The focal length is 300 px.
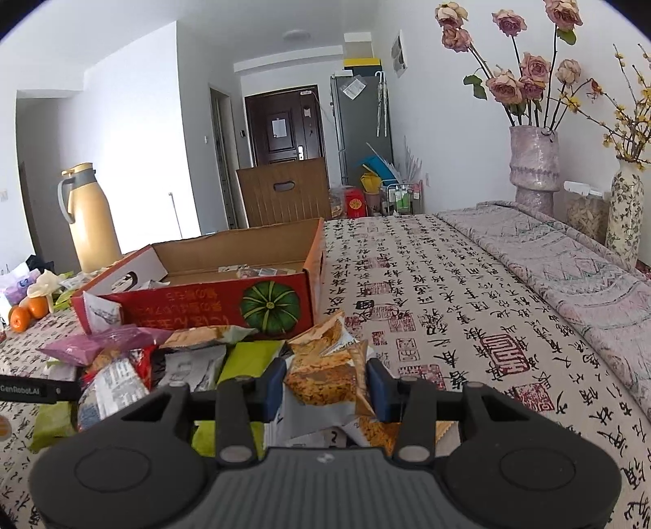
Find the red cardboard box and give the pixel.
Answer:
(195, 305)

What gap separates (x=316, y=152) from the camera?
4.364 metres

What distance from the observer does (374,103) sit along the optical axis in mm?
2559

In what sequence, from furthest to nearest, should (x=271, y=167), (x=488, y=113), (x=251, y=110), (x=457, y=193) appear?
(x=251, y=110), (x=457, y=193), (x=271, y=167), (x=488, y=113)

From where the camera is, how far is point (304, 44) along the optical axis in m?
3.129

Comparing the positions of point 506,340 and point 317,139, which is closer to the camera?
point 506,340

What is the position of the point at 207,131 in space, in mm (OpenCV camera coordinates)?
(-1328, -1813, 2850)

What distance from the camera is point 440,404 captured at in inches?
3.35

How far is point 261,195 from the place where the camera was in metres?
1.212

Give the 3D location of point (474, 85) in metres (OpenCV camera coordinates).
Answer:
(0.326, -0.459, 0.491)

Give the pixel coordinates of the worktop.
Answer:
[468,309]

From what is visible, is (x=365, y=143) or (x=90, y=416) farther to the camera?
(x=365, y=143)

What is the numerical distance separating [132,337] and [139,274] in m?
0.260

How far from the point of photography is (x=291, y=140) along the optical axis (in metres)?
4.291

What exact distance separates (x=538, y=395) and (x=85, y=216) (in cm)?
94.0

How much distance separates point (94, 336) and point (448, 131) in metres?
1.580

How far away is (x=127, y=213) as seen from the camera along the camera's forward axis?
2611 millimetres

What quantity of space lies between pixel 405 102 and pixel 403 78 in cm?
19.8

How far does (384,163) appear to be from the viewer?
241.8 cm

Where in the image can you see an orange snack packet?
(326, 366)
